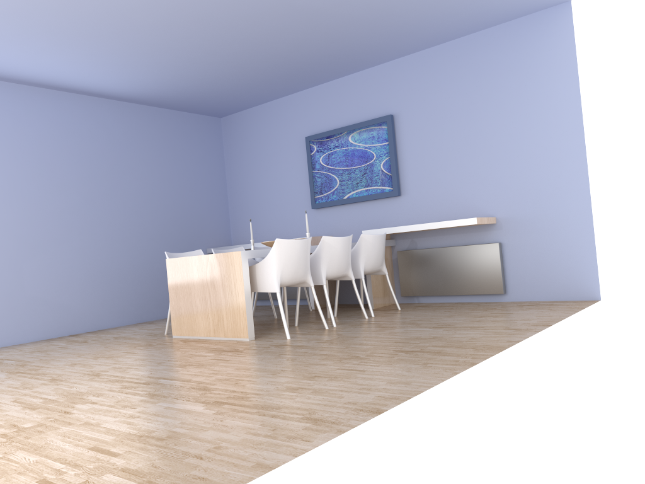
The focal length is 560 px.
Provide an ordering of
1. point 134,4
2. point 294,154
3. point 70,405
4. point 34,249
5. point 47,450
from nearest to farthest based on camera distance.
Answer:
point 47,450 → point 70,405 → point 134,4 → point 34,249 → point 294,154

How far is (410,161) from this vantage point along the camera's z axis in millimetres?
6112

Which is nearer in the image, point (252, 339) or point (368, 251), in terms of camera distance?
point (252, 339)

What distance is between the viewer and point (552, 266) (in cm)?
521

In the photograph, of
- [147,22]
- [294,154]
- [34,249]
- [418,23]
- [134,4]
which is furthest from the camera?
[294,154]

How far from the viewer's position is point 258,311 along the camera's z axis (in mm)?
6883

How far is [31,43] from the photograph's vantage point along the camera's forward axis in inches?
193

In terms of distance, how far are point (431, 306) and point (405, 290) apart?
0.52 metres

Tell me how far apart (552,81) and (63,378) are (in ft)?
15.5

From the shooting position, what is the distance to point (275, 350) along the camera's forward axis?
3.87 meters

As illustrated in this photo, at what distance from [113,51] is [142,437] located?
4182 mm

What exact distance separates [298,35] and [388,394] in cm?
386

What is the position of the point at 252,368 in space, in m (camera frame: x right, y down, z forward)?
(-0.42, 0.75, 3.30)

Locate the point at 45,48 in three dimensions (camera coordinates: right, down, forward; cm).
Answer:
(-249, -174, 501)

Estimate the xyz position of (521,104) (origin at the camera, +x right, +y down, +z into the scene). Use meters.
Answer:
(1.90, -1.31, 5.33)

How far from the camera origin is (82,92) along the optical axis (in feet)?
20.8

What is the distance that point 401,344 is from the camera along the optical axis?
144 inches

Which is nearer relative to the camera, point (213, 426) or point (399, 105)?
point (213, 426)

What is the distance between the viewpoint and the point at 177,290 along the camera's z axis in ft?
16.4

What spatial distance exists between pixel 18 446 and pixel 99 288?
4408 millimetres

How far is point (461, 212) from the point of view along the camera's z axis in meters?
5.76

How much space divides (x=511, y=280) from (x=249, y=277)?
262 centimetres

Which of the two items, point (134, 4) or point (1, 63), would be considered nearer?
point (134, 4)
